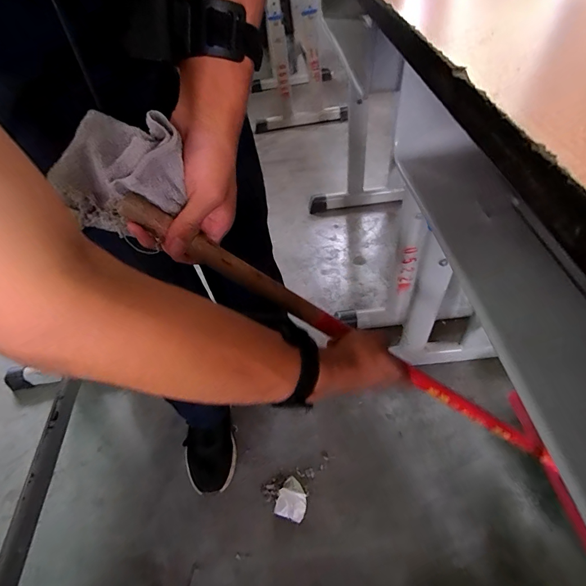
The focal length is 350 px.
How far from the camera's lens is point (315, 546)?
2.153 feet

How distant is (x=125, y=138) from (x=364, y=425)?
71.3 centimetres

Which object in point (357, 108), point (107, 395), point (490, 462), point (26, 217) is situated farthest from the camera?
point (357, 108)

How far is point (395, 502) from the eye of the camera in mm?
695

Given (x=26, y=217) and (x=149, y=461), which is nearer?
(x=26, y=217)

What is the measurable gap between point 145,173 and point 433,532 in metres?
0.767

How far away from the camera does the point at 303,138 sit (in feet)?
5.256

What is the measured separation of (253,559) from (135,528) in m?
0.246

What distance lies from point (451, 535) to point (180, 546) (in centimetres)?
51.1

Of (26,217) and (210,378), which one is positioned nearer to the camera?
(26,217)

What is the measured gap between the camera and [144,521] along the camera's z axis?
70.3 centimetres

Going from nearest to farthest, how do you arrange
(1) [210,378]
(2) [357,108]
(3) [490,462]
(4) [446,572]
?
1. (1) [210,378]
2. (4) [446,572]
3. (3) [490,462]
4. (2) [357,108]

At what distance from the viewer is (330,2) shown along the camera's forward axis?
814mm

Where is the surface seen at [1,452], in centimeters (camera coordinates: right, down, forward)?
(-70.7, 38.7, 84.9)

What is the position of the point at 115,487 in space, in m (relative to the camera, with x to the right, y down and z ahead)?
(-0.374, 0.410, 0.737)

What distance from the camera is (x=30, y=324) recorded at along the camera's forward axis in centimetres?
15.1

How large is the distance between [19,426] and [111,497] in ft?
1.151

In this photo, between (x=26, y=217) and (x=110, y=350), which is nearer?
(x=26, y=217)

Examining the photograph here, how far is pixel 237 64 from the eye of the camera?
0.890 ft

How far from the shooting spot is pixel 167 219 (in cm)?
29.4

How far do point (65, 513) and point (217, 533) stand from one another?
323mm

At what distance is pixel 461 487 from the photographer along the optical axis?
2.279ft

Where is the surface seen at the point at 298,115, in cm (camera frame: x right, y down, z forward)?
(2.7, -82.4, 162.0)
